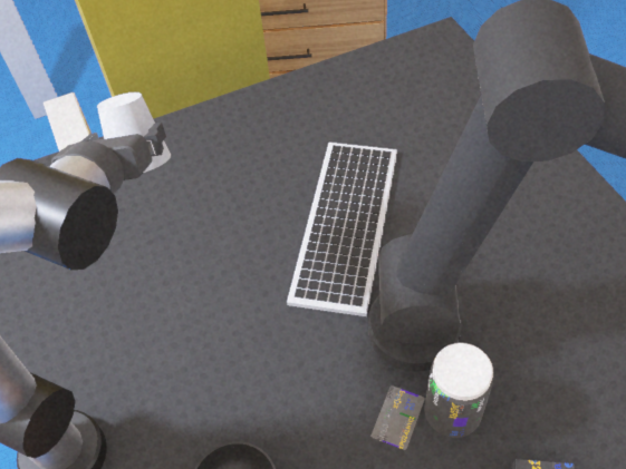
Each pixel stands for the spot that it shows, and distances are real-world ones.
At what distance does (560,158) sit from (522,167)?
613 millimetres

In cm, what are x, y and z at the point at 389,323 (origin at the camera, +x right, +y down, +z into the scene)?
(10.7, 12.3, 98.9)

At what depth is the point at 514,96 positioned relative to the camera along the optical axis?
649mm

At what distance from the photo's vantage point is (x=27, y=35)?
243.5 centimetres

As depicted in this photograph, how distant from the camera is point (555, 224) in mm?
1231

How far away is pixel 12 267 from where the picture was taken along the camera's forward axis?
4.091 feet

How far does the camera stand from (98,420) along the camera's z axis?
1.07 metres

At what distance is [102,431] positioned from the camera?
1045 mm

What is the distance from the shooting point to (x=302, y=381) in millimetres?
1086

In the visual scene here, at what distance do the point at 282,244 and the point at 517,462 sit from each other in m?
0.52

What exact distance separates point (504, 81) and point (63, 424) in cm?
67.4

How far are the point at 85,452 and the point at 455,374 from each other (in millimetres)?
523

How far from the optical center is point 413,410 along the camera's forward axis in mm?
1046

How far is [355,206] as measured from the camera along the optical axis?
1.26 meters

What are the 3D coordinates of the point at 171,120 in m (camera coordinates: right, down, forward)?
(-0.283, -0.227, 1.441)

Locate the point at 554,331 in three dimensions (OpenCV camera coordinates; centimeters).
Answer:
(37.6, 15.1, 110.9)

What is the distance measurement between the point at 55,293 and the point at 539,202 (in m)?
0.85
